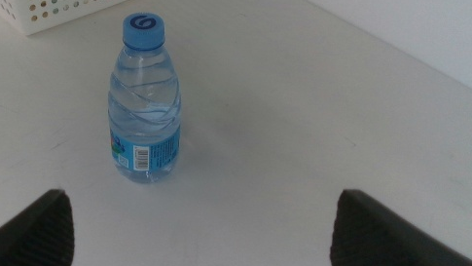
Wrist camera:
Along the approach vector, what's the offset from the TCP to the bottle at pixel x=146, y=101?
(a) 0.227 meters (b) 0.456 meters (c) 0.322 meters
(a) 0.227 meters
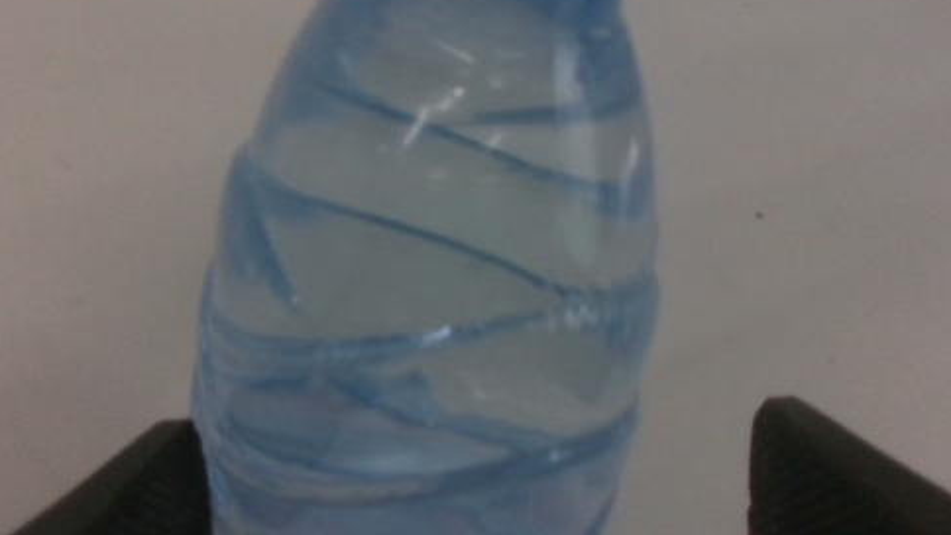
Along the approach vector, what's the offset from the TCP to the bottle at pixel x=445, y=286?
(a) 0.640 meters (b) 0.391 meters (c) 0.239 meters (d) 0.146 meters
(d) 0.146 meters
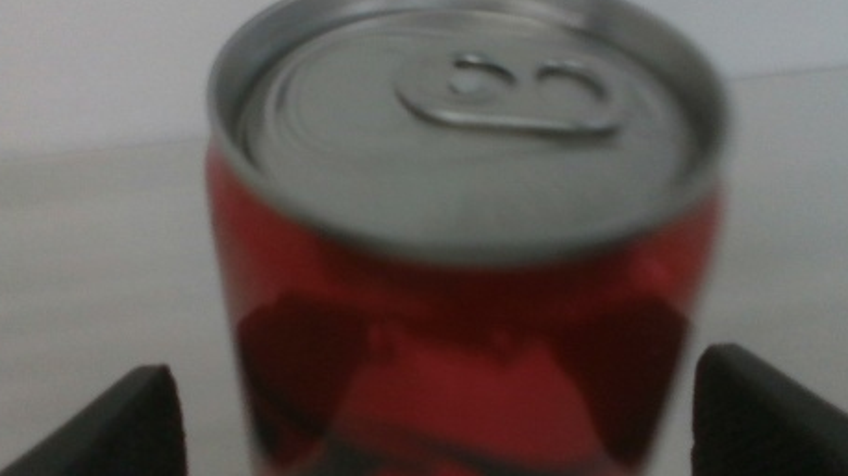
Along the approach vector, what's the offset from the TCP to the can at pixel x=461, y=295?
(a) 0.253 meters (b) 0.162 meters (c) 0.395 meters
(b) 0.162 meters
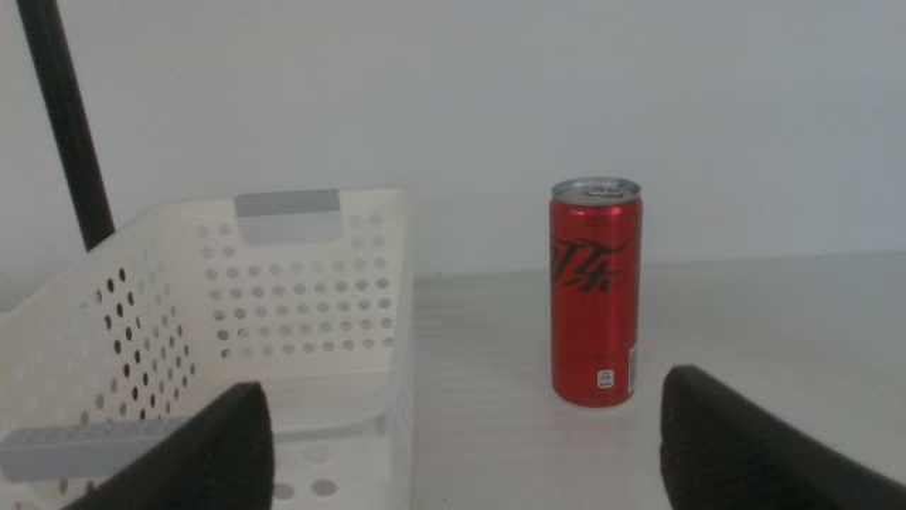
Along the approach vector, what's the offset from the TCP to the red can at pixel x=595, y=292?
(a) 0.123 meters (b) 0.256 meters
(b) 0.256 meters
